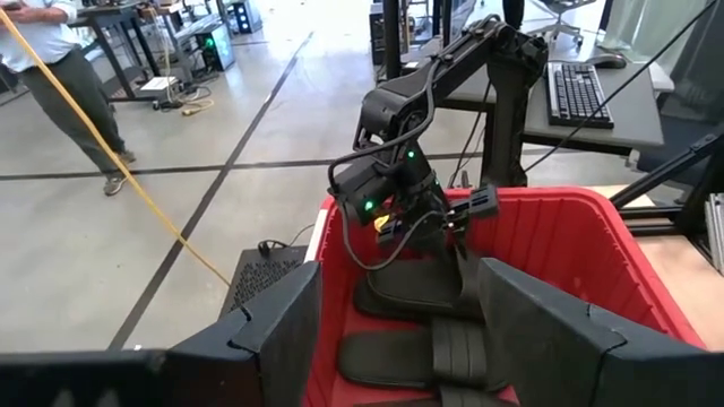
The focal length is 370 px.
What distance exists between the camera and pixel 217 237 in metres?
2.202

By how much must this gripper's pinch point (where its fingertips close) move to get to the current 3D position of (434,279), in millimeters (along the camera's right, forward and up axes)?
(103, 483, -98)

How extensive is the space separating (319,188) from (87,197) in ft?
5.744

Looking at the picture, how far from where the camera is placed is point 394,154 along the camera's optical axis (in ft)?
1.470

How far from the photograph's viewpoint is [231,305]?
3.393 ft

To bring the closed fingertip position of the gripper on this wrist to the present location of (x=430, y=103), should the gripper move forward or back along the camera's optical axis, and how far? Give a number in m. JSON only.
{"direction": "forward", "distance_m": 0.333}

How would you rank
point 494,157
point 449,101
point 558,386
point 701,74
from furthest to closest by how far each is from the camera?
point 701,74
point 449,101
point 494,157
point 558,386

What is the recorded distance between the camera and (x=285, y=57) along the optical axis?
4892mm

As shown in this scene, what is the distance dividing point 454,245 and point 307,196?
77.13 inches

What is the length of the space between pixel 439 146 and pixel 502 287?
2726mm

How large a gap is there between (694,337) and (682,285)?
1.284 feet

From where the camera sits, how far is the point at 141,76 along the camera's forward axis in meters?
4.358

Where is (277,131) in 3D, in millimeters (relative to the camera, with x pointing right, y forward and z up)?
(-767, 3222, 666)

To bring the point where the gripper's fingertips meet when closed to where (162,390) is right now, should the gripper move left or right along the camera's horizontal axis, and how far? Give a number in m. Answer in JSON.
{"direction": "left", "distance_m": 0.030}

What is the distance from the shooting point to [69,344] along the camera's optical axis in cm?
170.0

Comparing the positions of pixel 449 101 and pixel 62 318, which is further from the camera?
pixel 62 318

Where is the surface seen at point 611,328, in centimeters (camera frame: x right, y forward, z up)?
(4.4, 6.4, -2.1)

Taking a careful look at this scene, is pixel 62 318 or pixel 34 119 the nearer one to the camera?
pixel 62 318

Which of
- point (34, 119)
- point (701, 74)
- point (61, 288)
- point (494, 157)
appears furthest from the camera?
point (34, 119)

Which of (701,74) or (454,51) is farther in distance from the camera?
(701,74)

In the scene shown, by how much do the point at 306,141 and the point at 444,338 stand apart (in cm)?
269.0

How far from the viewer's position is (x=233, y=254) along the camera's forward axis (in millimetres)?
2074

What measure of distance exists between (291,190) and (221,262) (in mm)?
705

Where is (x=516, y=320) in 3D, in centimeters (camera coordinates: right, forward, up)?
(3.5, 8.4, -2.6)

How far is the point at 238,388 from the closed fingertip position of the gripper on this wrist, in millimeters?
64

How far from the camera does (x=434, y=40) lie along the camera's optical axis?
115.0 centimetres

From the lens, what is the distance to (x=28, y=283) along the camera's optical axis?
204.0 centimetres
